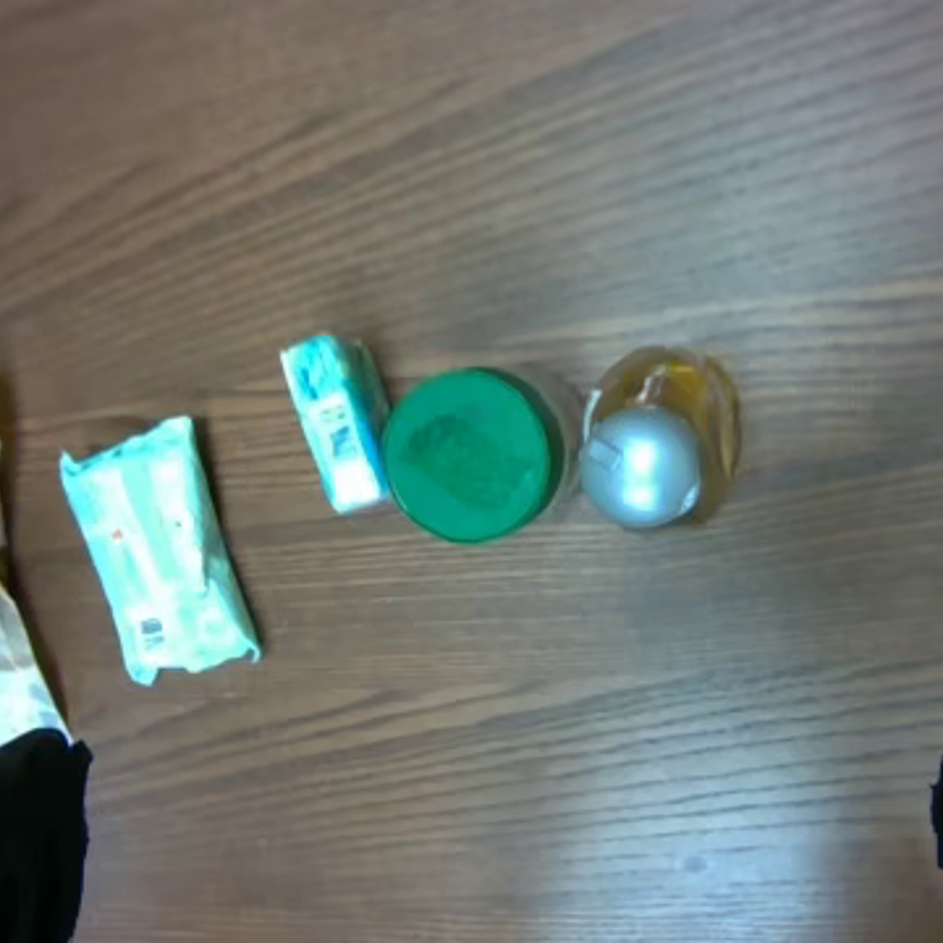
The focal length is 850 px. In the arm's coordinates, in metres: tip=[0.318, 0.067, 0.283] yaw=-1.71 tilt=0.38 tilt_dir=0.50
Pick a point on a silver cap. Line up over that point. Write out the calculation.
Silver cap: at (640, 457)
Going straight down, the gripper lands at: (651, 536)
Offset right in the picture: about -0.002 m
Offset up in the picture: about 0.022 m
Picture right, in the arm's axes = (cos(yaw), sin(yaw)) = (cos(-1.71), sin(-1.71)) = (-0.139, -0.990)
Picture up, in the arm's axes = (-sin(yaw), cos(yaw)) = (0.990, -0.139)
Move = offset right * picture right + offset up * picture up = -0.002 * (-0.139, -0.990) + 0.022 * (0.990, -0.139) = (0.022, -0.001) m
Goal = tip + move = (0.318, 0.067) + (0.022, -0.001) = (0.340, 0.066) m
Distance to move = sqrt(0.022^2 + (-0.001)^2) = 0.022 m
Already lined up (within 0.02 m)? 0.022 >= 0.02, so no
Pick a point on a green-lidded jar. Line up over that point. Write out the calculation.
Green-lidded jar: at (483, 428)
Going straight down, the gripper lands at: (651, 536)
Offset right in the picture: about -0.070 m
Offset up in the picture: about 0.022 m
Picture right, in the arm's axes = (cos(yaw), sin(yaw)) = (cos(-1.71), sin(-1.71)) = (-0.139, -0.990)
Picture up, in the arm's axes = (-sin(yaw), cos(yaw)) = (0.990, -0.139)
Move = offset right * picture right + offset up * picture up = -0.070 * (-0.139, -0.990) + 0.022 * (0.990, -0.139) = (0.032, 0.066) m
Goal = tip + move = (0.318, 0.067) + (0.032, 0.066) = (0.350, 0.133) m
Distance to move = sqrt(0.032^2 + 0.066^2) = 0.073 m
Already lined up (within 0.02 m)? 0.073 >= 0.02, so no
